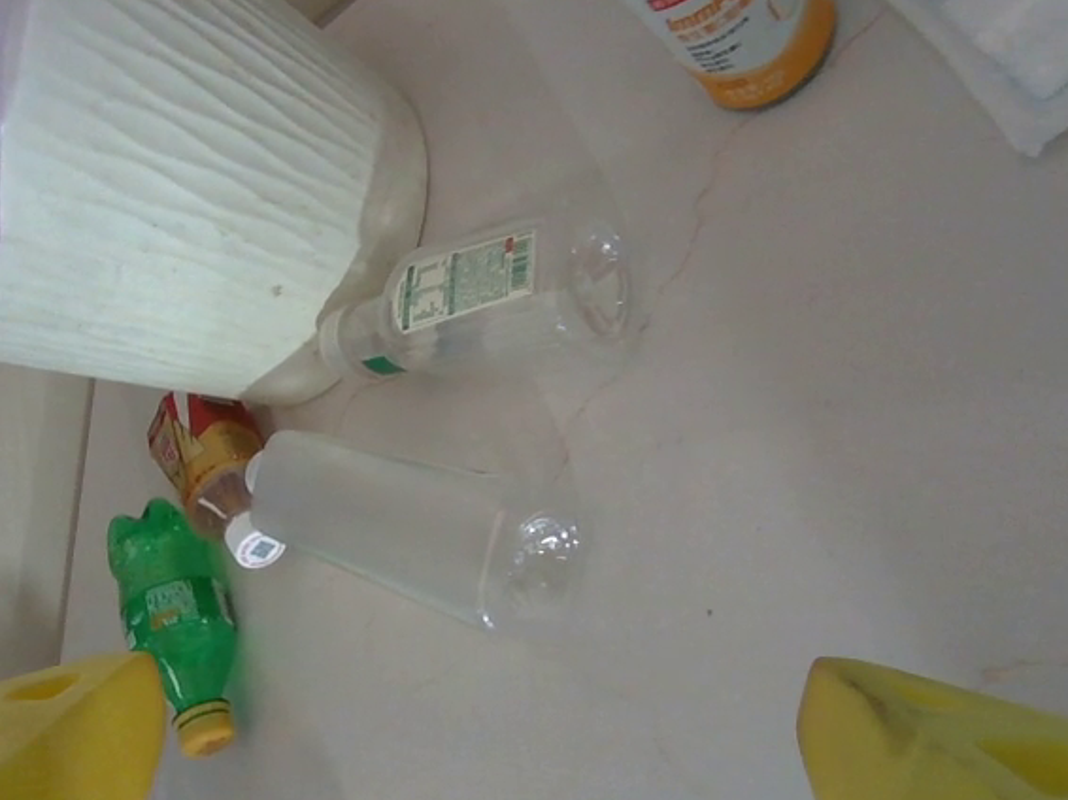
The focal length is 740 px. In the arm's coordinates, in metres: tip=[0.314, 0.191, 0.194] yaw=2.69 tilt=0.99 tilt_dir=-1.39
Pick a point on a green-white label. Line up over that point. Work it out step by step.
Green-white label: at (461, 282)
Spot straight below the gripper: (883, 662)
Offset right in the picture ~ -0.119 m
Offset up in the picture ~ 0.143 m
Picture right, in the arm's axes = (cos(yaw), sin(yaw)) = (cos(2.69), sin(2.69)) = (-0.900, 0.436)
Picture up, in the arm's axes = (-sin(yaw), cos(yaw)) = (-0.436, -0.900)
Move = offset right * picture right + offset up * picture up = -0.119 * (-0.900, 0.436) + 0.143 * (-0.436, -0.900) = (0.045, -0.181) m
New position = tip + move = (0.314, 0.191) + (0.045, -0.181) = (0.359, 0.010) m
Length of the move = sqrt(0.045**2 + (-0.181)**2) = 0.187 m
Lined up already (within 0.02 m)? 0.187 >= 0.02, so no
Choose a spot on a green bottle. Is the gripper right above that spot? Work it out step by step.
Green bottle: at (176, 608)
Spot straight below the gripper: (883, 662)
Offset right in the picture ~ -0.364 m
Offset up in the picture ~ 0.021 m
Picture right, in the arm's axes = (cos(yaw), sin(yaw)) = (cos(2.69), sin(2.69)) = (-0.900, 0.436)
Picture up, in the arm's axes = (-sin(yaw), cos(yaw)) = (-0.436, -0.900)
Move = offset right * picture right + offset up * picture up = -0.364 * (-0.900, 0.436) + 0.021 * (-0.436, -0.900) = (0.318, -0.178) m
New position = tip + move = (0.314, 0.191) + (0.318, -0.178) = (0.632, 0.013) m
Length of the move = sqrt(0.318**2 + (-0.178)**2) = 0.364 m
Lined up (within 0.02 m)? 0.364 >= 0.02, so no
